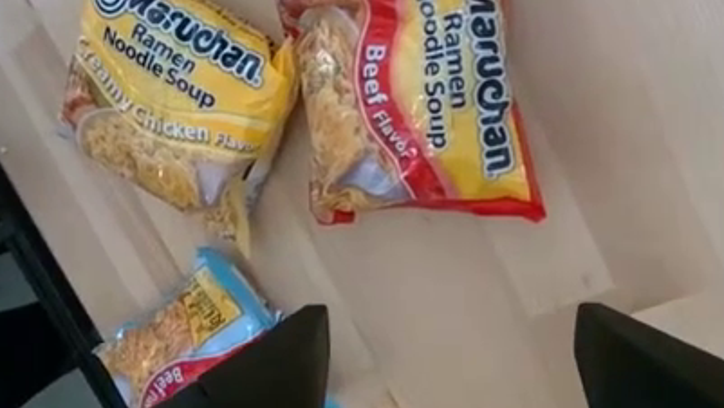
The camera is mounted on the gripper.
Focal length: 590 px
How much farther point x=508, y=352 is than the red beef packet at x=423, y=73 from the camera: 6.5 cm.
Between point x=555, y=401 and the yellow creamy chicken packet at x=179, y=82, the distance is 25.2 cm.
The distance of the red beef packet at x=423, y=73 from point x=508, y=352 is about 15.8 cm.
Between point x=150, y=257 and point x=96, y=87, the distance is 11.5 cm.
